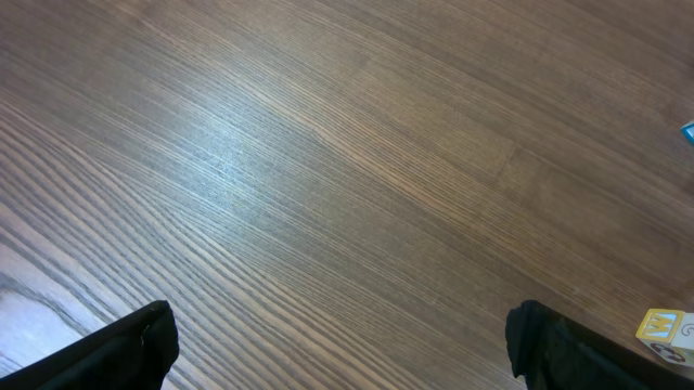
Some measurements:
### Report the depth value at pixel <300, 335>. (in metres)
0.277 m

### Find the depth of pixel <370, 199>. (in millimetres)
308 mm

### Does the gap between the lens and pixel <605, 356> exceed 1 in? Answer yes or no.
Yes

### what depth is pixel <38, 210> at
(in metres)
0.287 m

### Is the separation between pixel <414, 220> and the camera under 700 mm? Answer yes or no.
Yes

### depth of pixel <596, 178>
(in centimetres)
32.9 cm

